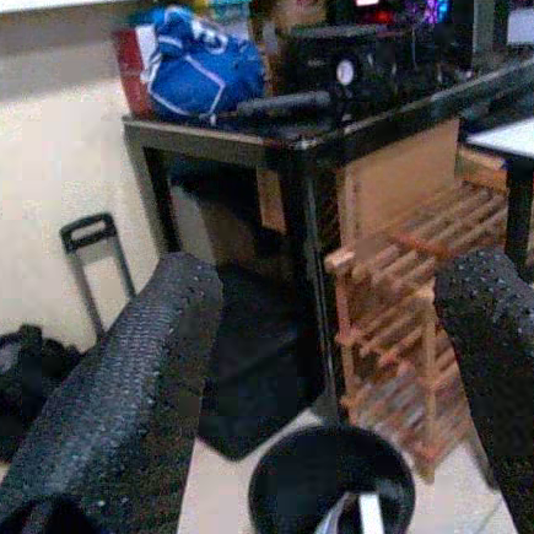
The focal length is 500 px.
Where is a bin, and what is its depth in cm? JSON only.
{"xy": [329, 486], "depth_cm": 85.7}
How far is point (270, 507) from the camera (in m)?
0.809
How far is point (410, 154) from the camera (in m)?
1.025
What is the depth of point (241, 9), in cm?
124.0
